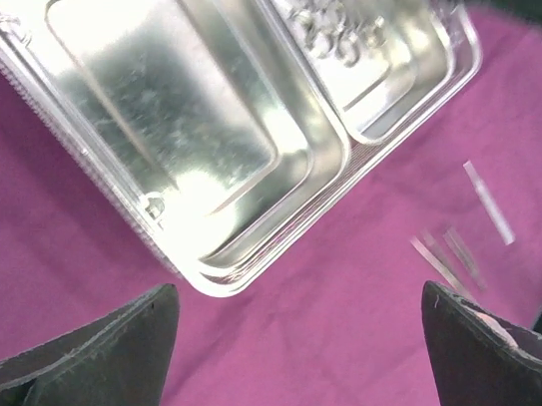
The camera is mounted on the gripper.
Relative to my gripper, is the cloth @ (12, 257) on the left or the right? left
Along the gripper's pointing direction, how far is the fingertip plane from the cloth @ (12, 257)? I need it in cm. 7.8 centimeters
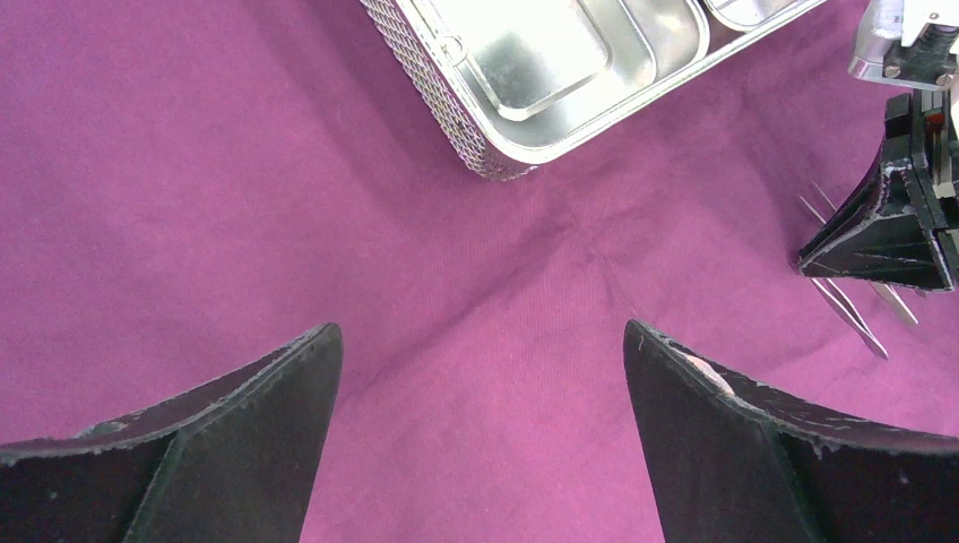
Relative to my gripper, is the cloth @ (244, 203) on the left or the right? left
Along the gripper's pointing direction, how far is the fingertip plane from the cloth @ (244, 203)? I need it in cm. 11.8 centimeters
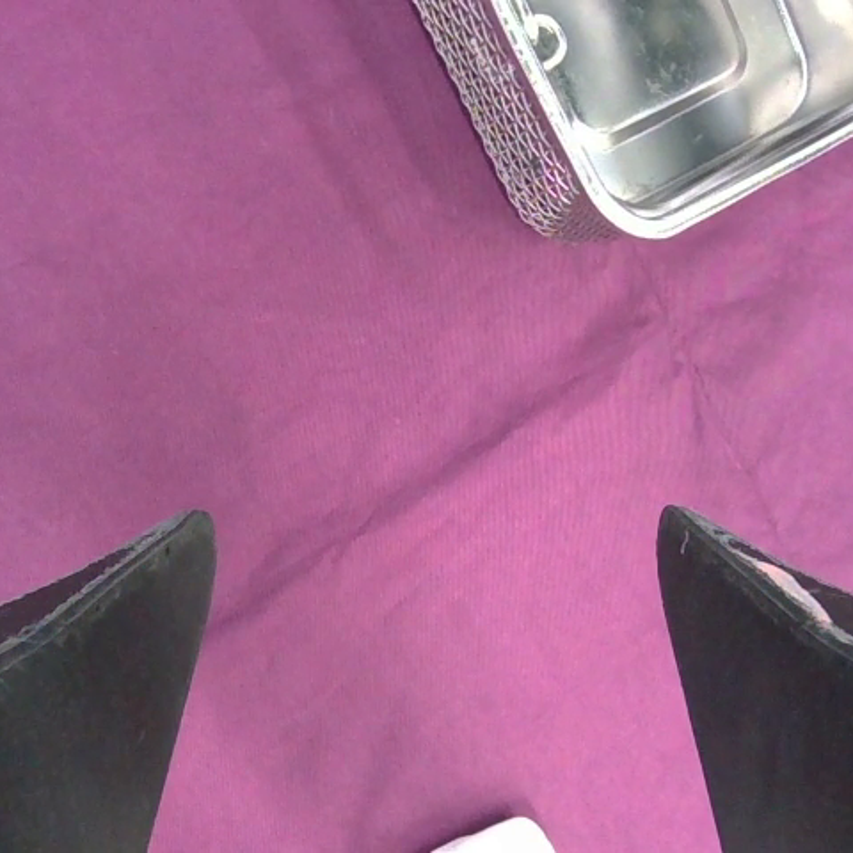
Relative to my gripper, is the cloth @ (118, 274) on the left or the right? left
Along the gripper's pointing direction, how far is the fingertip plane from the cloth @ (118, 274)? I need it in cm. 12.9 centimeters
